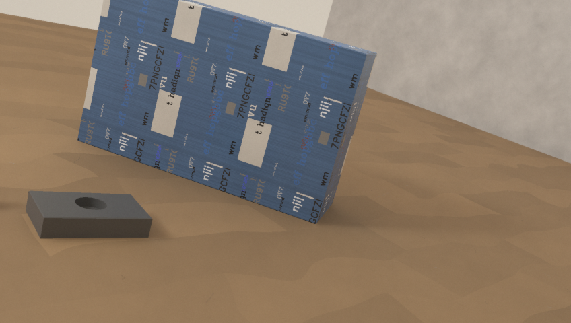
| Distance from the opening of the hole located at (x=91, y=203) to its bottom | 0.6 cm |
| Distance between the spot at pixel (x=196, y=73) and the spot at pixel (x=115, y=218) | 16.7 cm |
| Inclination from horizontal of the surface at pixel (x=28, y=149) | 0 degrees |
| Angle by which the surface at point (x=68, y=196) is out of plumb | 90 degrees |
